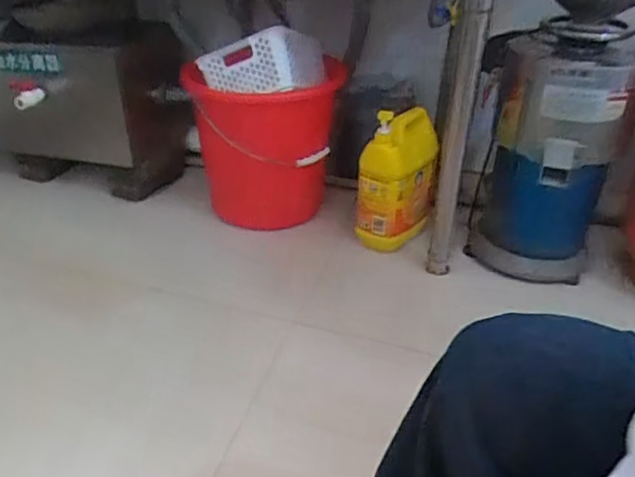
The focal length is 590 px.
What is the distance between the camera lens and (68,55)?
50.25 inches

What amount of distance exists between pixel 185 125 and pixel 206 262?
1.281ft

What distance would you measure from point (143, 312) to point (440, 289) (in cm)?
63.2

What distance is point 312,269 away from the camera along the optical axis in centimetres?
131.3

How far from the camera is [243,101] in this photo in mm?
1121

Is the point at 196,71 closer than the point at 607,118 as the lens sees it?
No

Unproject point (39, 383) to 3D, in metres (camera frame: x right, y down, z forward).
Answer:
(-0.587, 0.306, 1.198)

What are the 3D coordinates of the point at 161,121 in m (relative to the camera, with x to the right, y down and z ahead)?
(-0.392, -0.294, 1.455)

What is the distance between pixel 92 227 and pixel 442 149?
84.0 cm

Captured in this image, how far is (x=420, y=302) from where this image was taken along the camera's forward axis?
131.3 cm

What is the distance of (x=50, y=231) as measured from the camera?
53.49 inches

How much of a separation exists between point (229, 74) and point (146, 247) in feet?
1.462

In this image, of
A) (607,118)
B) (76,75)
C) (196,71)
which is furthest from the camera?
(76,75)

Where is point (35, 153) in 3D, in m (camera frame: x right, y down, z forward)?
(-0.727, -0.221, 1.463)

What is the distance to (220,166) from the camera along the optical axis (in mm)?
1385

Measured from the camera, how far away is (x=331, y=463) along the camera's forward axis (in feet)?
2.837

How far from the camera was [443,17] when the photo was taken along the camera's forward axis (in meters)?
1.397

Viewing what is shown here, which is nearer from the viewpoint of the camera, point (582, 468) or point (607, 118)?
point (582, 468)

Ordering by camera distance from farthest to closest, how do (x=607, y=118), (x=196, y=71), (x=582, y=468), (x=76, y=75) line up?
(x=76, y=75), (x=196, y=71), (x=607, y=118), (x=582, y=468)

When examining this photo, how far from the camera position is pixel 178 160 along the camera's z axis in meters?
1.561

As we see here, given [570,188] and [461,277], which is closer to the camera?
[570,188]

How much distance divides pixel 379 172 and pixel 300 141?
0.182m

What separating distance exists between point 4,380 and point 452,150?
1.122 metres
